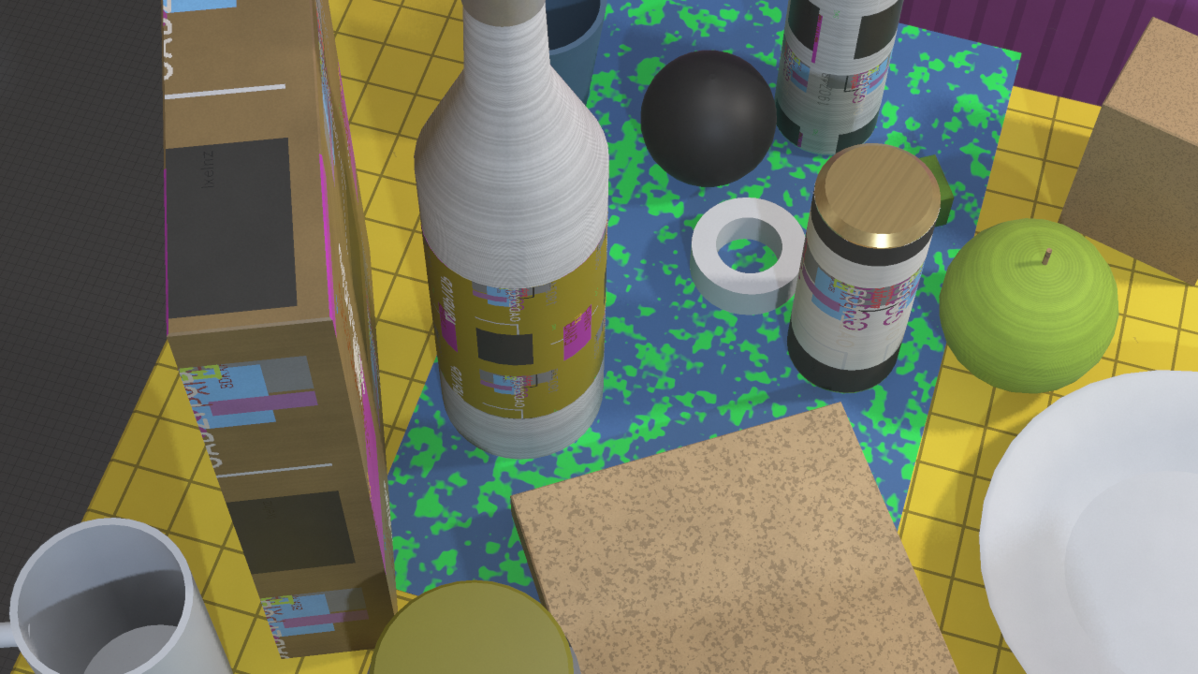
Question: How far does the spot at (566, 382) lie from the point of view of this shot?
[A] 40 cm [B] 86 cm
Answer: [B]

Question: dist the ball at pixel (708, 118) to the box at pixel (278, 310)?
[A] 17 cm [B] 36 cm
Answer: [B]

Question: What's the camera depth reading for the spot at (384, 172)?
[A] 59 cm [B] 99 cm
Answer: [B]

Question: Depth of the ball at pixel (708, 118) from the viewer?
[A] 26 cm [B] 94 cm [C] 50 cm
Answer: [B]

